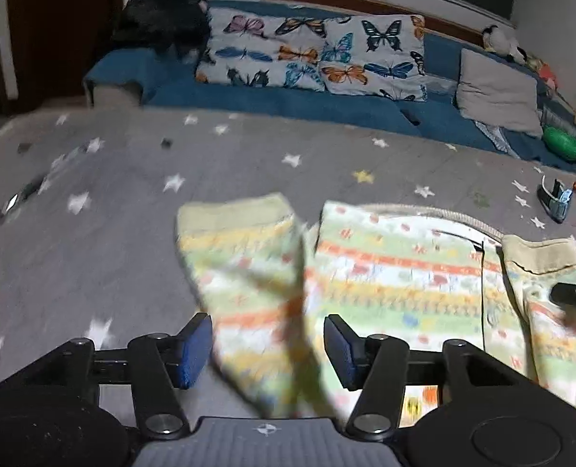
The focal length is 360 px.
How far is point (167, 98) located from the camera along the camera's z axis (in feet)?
4.207

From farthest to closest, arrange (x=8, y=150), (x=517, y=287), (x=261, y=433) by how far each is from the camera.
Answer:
(x=8, y=150) > (x=517, y=287) > (x=261, y=433)

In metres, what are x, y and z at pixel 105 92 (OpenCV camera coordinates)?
(-0.661, -0.519, 1.110)

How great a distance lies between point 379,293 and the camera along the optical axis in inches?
10.90

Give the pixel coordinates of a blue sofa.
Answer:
(266, 99)

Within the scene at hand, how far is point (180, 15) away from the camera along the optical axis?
4.321ft

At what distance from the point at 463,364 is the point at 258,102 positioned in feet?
4.628

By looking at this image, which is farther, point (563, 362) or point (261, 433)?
point (563, 362)

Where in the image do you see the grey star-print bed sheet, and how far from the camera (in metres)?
(75, 262), 0.254 metres

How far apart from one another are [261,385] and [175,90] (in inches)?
56.37

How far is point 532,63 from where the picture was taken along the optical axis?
71.02 inches

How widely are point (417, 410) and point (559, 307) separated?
19.2 centimetres

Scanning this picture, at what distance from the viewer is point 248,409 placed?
19.3 centimetres

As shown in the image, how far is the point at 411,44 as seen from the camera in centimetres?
162.7

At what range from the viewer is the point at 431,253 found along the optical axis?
322 mm

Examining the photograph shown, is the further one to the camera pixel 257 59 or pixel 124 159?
pixel 257 59

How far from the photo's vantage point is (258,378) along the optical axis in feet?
0.661

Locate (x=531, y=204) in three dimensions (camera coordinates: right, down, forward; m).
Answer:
(0.358, -0.042, 0.434)

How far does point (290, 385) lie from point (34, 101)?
2.595 metres
